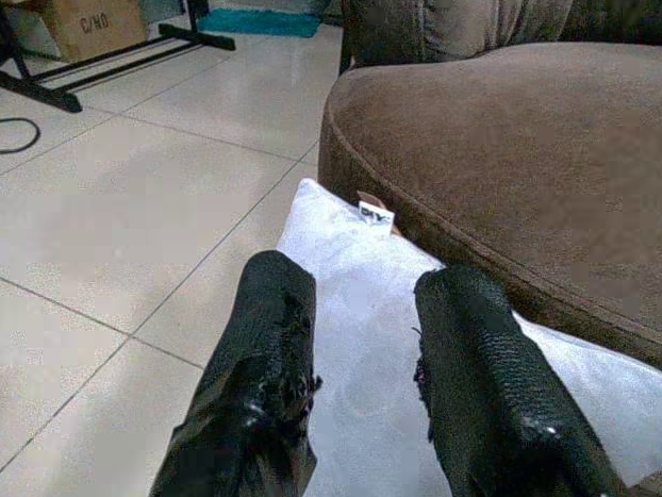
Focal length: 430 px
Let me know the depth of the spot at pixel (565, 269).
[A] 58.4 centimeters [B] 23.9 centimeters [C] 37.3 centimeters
B

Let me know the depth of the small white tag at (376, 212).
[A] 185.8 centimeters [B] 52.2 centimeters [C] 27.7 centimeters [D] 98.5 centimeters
C

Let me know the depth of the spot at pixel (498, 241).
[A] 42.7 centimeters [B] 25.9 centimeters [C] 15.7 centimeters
B

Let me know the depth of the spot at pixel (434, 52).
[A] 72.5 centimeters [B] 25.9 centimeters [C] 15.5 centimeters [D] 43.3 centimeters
D

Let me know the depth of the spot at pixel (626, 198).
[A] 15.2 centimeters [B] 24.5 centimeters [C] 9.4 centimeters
B

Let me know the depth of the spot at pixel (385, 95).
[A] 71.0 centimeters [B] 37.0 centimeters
B

